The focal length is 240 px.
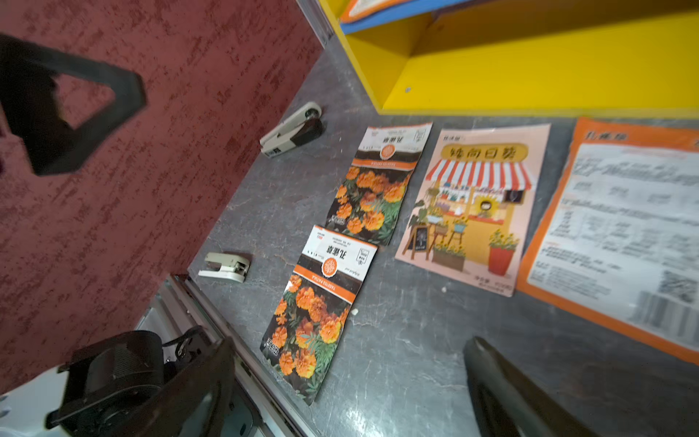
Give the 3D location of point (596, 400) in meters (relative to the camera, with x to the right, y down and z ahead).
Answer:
(0.170, 0.117, 0.165)

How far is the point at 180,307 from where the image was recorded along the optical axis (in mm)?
470

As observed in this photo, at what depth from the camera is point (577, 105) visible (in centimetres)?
24.6

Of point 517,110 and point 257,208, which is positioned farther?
point 257,208

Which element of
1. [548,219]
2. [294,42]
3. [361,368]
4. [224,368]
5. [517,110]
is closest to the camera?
[224,368]

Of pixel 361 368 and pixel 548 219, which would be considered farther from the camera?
pixel 361 368

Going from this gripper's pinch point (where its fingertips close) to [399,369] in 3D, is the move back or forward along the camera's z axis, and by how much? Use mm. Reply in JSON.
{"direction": "forward", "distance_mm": 138}

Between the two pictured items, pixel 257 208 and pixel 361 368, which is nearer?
pixel 361 368

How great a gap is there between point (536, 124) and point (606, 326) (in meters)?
0.193

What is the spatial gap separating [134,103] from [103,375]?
0.255 metres

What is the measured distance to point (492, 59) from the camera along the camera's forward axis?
0.326 metres

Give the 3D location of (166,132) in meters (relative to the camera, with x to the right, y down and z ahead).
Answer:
(-0.363, -0.154, 0.498)

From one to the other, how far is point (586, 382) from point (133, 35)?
28.80 inches

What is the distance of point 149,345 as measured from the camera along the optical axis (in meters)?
0.272

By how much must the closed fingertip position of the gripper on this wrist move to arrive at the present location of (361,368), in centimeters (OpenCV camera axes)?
(1.7, 9.8, 15.6)

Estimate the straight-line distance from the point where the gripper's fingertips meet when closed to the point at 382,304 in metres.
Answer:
0.184

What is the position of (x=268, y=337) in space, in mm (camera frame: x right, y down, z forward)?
(-102, 154, 326)

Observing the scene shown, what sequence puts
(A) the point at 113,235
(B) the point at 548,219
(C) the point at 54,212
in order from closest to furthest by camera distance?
(B) the point at 548,219 < (C) the point at 54,212 < (A) the point at 113,235

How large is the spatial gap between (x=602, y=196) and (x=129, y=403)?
0.460 meters

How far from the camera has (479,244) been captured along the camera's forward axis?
243 mm

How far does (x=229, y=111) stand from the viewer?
580mm

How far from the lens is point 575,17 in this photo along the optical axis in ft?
0.939

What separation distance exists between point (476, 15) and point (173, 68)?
0.556 m

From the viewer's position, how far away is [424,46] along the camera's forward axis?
41.0cm

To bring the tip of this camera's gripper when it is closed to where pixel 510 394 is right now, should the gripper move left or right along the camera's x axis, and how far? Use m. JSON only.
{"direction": "right", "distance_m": 0.048}

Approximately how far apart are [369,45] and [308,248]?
0.927 ft

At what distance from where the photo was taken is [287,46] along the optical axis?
2.155ft
